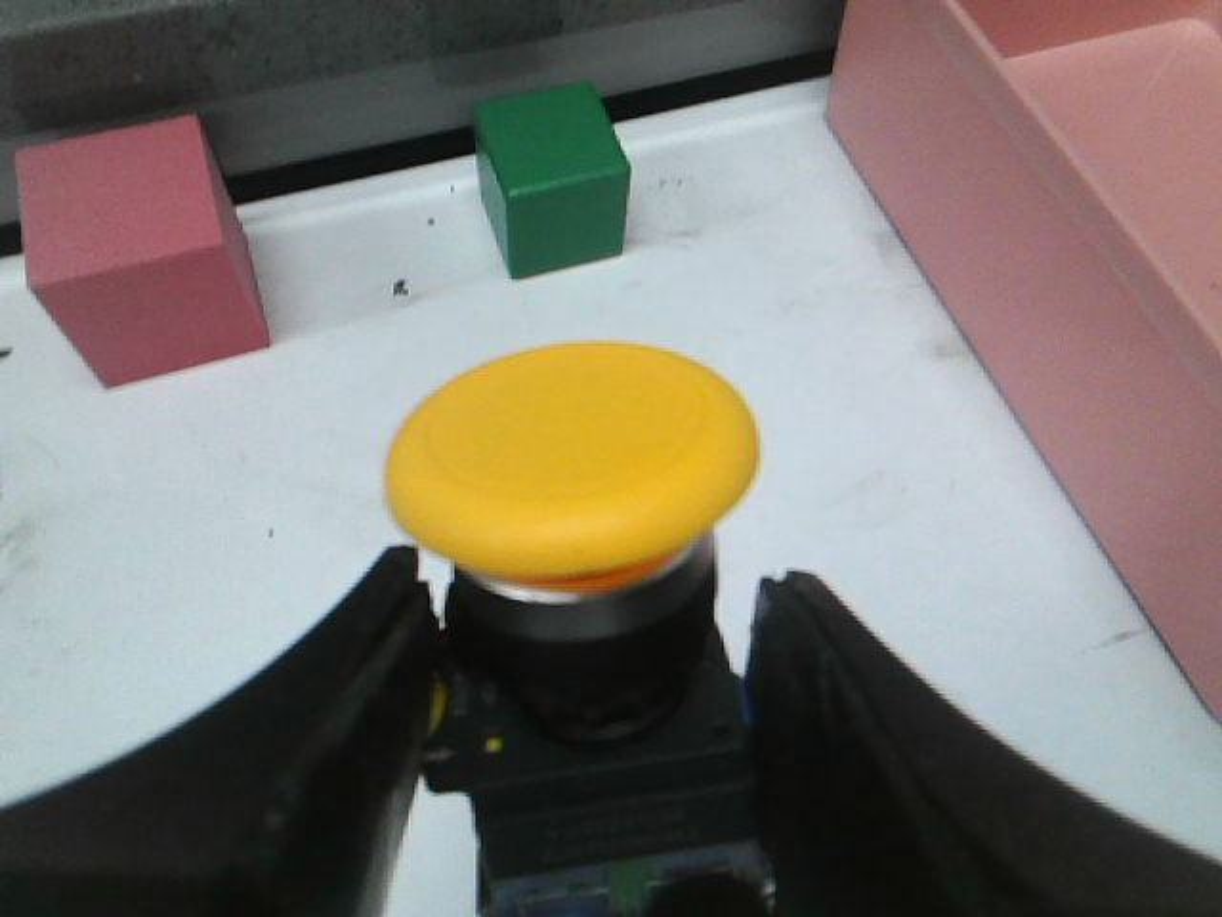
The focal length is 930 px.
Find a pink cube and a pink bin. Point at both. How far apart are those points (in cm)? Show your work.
Pink cube: pixel (138, 258), depth ~ 29.9 cm
Pink bin: pixel (1037, 142), depth ~ 29.5 cm
Difference across the image ~ 28.5 cm
Depth difference = 29.9 - 29.5 = 0.4 cm
Total distance = sqrt(difference across the image**2 + depth difference**2) = sqrt(28.5**2 + 0.4**2) = 28.5 cm
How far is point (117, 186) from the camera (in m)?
0.31
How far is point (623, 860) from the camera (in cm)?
10.9
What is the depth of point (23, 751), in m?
0.28
